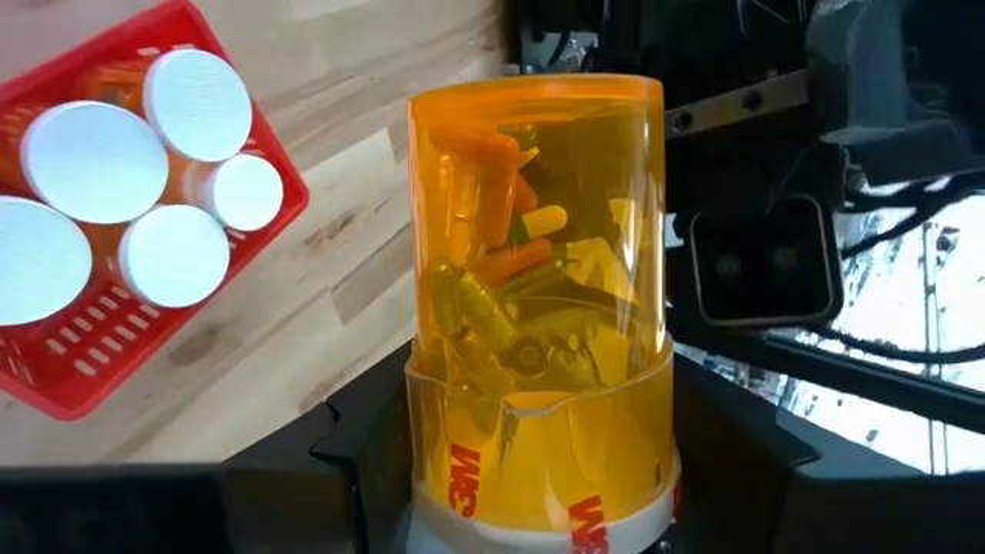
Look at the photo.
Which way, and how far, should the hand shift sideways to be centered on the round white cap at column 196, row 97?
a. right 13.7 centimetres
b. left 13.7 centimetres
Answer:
b.
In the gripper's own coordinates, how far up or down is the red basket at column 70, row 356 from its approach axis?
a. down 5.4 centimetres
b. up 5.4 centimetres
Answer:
a.
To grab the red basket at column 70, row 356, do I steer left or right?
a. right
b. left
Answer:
b.
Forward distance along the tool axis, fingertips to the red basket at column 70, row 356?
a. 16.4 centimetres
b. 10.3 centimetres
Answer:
b.
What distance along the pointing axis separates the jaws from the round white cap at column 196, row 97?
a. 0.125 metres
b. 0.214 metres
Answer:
a.
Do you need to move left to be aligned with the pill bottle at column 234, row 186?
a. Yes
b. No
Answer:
a.
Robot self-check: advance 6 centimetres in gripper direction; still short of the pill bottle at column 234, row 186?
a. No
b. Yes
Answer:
b.
